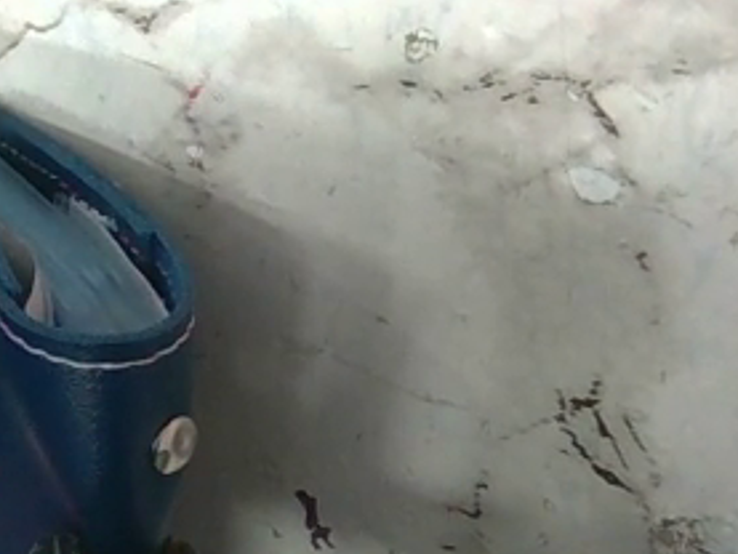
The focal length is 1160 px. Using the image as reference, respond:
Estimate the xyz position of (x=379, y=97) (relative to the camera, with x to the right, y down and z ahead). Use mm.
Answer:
(1, -19, 133)

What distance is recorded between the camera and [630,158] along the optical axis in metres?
0.119

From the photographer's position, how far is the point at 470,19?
12.4cm

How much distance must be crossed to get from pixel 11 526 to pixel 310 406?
0.139 feet

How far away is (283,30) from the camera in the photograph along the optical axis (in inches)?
5.37

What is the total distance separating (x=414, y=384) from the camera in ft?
0.469

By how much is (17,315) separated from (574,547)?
0.070 metres

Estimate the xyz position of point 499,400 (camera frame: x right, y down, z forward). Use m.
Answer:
(0.015, 0.015, 0.137)

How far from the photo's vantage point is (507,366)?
5.33 inches

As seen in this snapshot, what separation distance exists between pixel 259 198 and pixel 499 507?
0.048 meters

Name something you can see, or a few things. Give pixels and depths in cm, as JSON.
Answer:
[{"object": "holder", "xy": [38, 360], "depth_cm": 12.2}]

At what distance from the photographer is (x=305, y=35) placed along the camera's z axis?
0.443 feet

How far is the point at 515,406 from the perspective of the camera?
0.447 feet

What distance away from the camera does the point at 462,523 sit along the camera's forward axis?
0.147 metres
